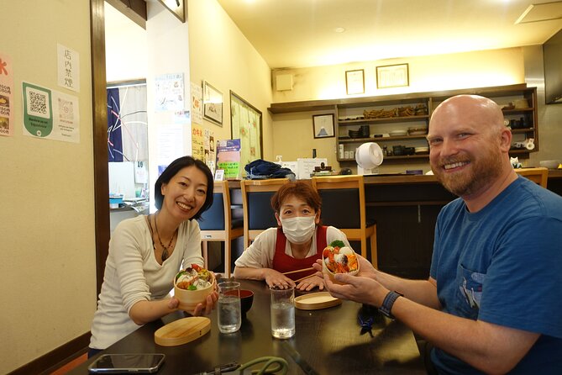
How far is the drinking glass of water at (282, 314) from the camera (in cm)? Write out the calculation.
Edge pixels: (282, 289), (283, 339)
Actual span ≈ 12.4 cm
Span in pixels = sqrt((283 - 282)^2 + (339 - 289)^2) = 50 px
Focal length ≈ 370 px
Distance from the camera = focal length * actual span / span in pixels = 370 * 12.4 / 50 = 91.8 cm
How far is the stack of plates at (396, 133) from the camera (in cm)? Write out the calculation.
Edge pixels: (388, 133), (407, 132)
Actual span ≈ 32.3 cm
Span in pixels = sqrt((407 - 388)^2 + (133 - 132)^2) = 19 px
Distance from the camera = focal length * actual span / span in pixels = 370 * 32.3 / 19 = 629.0 cm
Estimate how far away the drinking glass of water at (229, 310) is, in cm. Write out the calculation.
Edge pixels: (227, 281), (230, 333)
Actual span ≈ 13.6 cm
Span in pixels = sqrt((230 - 227)^2 + (333 - 281)^2) = 52 px
Distance from the camera = focal length * actual span / span in pixels = 370 * 13.6 / 52 = 96.8 cm
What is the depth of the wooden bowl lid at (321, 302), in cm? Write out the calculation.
Edge pixels: (295, 307), (340, 300)
Actual span ≈ 14.0 cm
Span in pixels = sqrt((340 - 295)^2 + (307 - 300)^2) = 46 px
Distance from the camera = focal length * actual span / span in pixels = 370 * 14.0 / 46 = 112.6 cm
